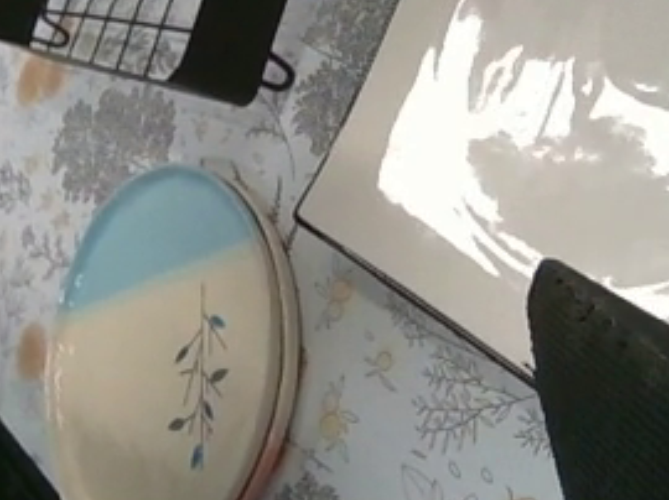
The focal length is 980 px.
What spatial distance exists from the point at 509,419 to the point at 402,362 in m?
0.058

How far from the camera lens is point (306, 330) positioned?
1.527 feet

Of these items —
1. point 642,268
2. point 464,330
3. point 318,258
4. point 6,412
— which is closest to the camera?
point 642,268

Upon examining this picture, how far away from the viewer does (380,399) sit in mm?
426

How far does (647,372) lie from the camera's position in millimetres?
105

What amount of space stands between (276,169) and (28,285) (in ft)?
0.871

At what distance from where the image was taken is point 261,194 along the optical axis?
0.506 metres

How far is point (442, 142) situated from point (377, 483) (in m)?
0.148

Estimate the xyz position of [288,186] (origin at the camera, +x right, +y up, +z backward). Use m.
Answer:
(-0.024, 0.032, -0.492)

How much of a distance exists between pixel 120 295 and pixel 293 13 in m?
0.188

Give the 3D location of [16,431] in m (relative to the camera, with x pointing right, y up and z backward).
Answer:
(-0.214, -0.122, -0.652)

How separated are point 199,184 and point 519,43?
0.702ft

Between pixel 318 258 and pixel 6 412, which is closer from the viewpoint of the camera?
pixel 318 258

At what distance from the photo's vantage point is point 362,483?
1.394 ft

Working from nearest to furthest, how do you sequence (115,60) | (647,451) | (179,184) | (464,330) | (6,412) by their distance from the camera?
(647,451)
(464,330)
(179,184)
(115,60)
(6,412)

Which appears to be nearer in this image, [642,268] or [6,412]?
[642,268]

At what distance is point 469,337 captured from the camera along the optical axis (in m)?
0.349

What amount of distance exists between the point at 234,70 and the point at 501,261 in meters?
0.197

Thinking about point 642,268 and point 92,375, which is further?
point 92,375

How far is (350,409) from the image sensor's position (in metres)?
0.437

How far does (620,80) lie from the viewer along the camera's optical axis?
12.71 inches

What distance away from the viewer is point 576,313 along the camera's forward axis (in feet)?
0.418

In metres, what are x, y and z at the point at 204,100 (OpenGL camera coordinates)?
(-0.070, 0.080, -0.513)
